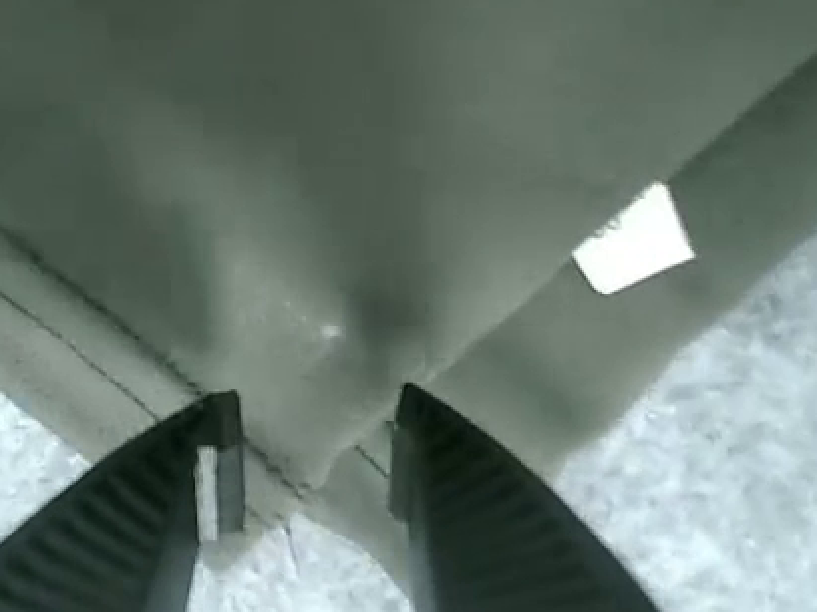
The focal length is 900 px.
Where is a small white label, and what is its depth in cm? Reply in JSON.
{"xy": [633, 237], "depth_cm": 12.7}
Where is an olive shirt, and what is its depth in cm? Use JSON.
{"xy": [259, 84], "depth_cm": 12.5}
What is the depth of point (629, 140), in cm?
12.4
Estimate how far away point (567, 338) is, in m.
0.13
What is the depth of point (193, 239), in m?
0.13
